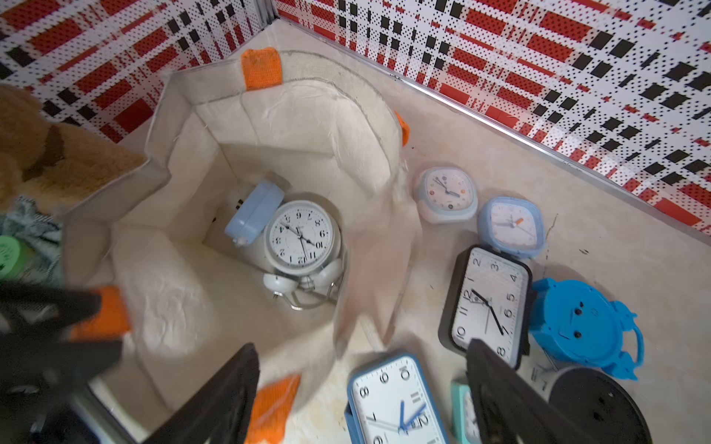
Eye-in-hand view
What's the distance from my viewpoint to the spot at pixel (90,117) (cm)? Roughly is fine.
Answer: 48cm
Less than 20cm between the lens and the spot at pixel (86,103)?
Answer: no
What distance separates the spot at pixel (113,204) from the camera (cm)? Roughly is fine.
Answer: 20cm
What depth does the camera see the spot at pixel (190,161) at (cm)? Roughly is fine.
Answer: 25cm
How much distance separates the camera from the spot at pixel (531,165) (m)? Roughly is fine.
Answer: 0.49m
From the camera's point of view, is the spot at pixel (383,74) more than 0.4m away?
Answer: yes
